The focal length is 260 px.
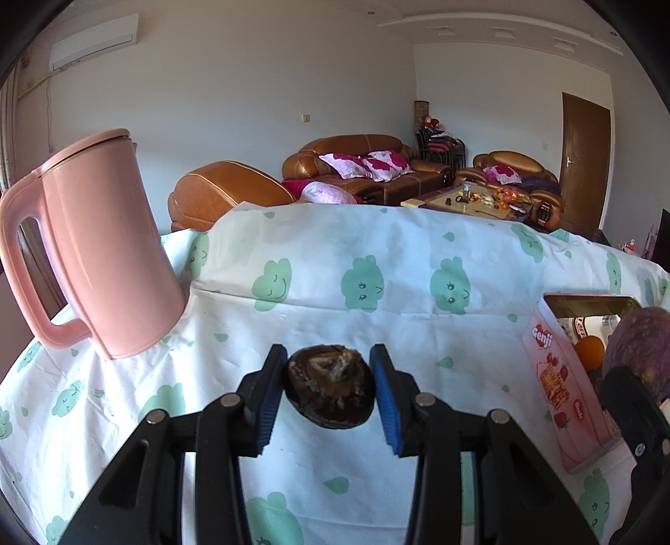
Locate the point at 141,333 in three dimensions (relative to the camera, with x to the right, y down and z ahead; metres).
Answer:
(-0.189, 0.048, 0.206)

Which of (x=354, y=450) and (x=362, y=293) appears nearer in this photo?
(x=354, y=450)

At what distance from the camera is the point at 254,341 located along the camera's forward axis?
21.1cm

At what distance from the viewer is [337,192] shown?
128.5 cm

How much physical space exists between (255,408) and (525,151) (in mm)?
4589

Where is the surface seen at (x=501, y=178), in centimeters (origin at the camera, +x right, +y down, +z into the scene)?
(226.0, -141.4, 256.3)

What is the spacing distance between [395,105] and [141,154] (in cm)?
357.9

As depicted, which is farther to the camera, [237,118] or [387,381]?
[237,118]

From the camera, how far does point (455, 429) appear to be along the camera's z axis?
61mm

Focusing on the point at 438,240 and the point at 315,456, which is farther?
the point at 438,240

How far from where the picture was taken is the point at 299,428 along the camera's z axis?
14.7 cm

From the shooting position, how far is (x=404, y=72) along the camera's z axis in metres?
3.05

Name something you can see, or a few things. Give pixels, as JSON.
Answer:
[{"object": "pink kettle", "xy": [96, 247]}, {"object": "tin", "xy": [557, 377]}, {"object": "purple fruit", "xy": [639, 348]}]

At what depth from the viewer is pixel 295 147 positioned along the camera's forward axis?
2.45 metres

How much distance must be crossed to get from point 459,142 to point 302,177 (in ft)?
9.54

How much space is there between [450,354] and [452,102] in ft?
15.68

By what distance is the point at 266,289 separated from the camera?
275 millimetres

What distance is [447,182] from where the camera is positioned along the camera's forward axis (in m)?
3.07
